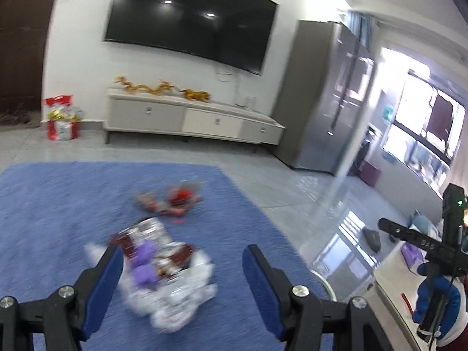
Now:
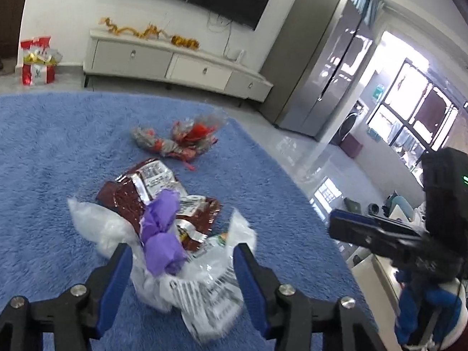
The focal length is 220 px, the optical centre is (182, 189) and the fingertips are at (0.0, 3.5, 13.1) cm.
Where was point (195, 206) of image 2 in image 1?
[173, 250]
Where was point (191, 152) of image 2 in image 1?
[178, 210]
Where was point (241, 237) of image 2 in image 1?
[199, 270]
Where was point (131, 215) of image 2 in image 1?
[128, 255]
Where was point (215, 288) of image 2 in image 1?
[180, 304]
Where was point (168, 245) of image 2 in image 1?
[146, 272]
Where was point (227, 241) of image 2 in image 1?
[190, 273]
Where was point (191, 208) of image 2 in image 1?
[170, 251]
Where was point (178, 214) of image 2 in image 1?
[160, 255]
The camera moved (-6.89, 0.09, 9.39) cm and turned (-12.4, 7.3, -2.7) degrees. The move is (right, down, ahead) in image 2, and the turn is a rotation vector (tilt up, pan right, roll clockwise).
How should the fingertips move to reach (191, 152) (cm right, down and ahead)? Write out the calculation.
Same point in image 1: (178, 210)
Lens distortion: small
Corrected for the turn = (178, 210) rotated by (12.4, -7.3, 2.7) degrees = (150, 161)
Shift in x = 150 − 191 = -41 px
Pixels from centre = 150 − 182 = -32 px
Depth = (focal length × move right − pixels from centre × move ahead) ÷ shift = (220 × (-6.89) − (-32) × 9.39) ÷ (-41) = (-1515.8 − (-300.48)) ÷ (-41) = -1215.32 ÷ (-41) = 29.6 cm
Right of the camera = (x − centre x) × depth ÷ focal length = (191 − 182) × 29.6 ÷ 220 = 1.2 cm
Down from the camera = (y − centre y) × depth ÷ focal length = (152 − 189) × 29.6 ÷ 220 = -5.0 cm
From the fingertips = (right, down, depth) − fingertips = (1.2, -5.0, 29.6) − (0.0, 3.5, 13.1) = (1.2, -8.5, 16.5) cm
Would closing now pinch that exact spot? no
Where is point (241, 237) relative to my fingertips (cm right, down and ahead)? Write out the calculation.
Same point in image 1: (199, 270)
Lens distortion: small
Corrected for the turn = (199, 270) rotated by (12.4, -7.3, 2.7) degrees = (168, 219)
Shift in x = 168 − 241 = -73 px
Pixels from centre = 168 − 182 = -14 px
Depth = (focal length × move right − pixels from centre × move ahead) ÷ shift = (220 × (-6.89) − (-14) × 9.39) ÷ (-73) = (-1515.8 − (-131.46)) ÷ (-73) = -1384.34 ÷ (-73) = 19.0 cm
Right of the camera ≈ 5.3 cm
Down from the camera ≈ 4.2 cm
From the fingertips = (right, down, depth) − fingertips = (5.3, 4.2, 19.0) − (0.0, 3.5, 13.1) = (5.3, 0.7, 5.9) cm
Would closing now pinch that exact spot? no
